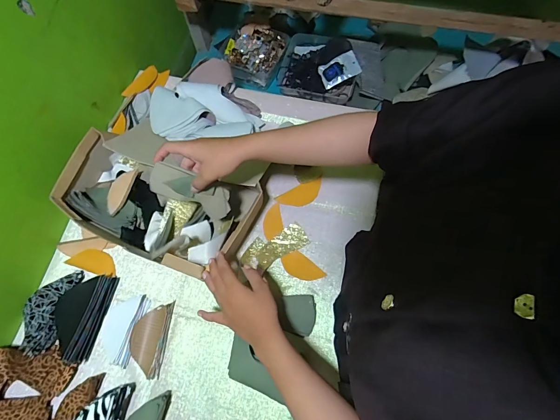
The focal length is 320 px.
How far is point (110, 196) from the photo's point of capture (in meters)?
0.635

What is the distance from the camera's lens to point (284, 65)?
0.874 meters

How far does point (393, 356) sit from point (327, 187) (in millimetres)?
437

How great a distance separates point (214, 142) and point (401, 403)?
37.4 centimetres

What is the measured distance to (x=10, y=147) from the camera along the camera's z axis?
501 millimetres

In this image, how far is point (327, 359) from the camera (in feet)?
1.821

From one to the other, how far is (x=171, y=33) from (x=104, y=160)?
1.397ft

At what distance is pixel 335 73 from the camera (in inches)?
33.07

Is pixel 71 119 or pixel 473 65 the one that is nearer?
pixel 71 119

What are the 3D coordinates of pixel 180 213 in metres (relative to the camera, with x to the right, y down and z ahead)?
(-0.187, 0.007, 0.607)

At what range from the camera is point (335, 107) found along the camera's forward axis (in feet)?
2.393

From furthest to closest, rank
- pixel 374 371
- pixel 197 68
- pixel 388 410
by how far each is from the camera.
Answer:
pixel 197 68 → pixel 374 371 → pixel 388 410

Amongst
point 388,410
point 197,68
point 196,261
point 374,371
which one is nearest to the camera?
point 388,410

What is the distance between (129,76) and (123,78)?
24 mm

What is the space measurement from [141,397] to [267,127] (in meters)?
0.566

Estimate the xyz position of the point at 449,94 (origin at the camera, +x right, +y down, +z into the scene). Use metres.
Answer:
(0.173, -0.118, 0.330)

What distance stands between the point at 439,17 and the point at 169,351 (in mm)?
810

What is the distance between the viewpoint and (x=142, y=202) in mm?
651

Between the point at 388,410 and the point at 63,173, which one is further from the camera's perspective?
the point at 63,173

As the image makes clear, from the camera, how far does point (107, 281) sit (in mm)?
599

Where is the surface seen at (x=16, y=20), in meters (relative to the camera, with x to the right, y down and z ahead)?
(-0.390, -0.280, 0.479)

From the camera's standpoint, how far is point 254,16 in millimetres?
1023

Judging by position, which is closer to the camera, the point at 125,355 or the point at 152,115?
the point at 125,355
